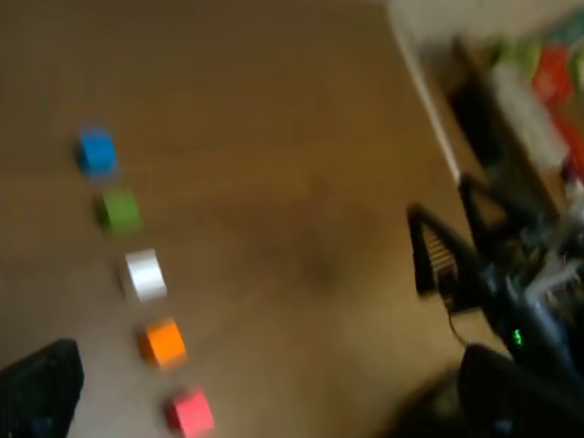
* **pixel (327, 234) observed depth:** 0.524 meters
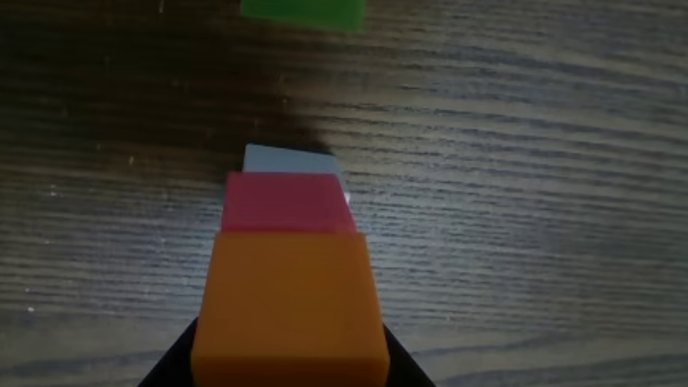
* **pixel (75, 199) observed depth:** 0.140 meters
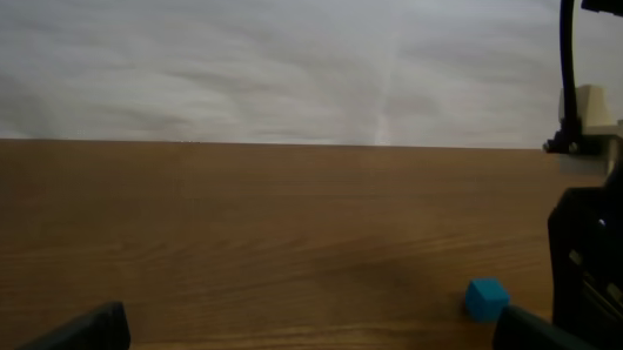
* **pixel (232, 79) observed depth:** 0.587 meters
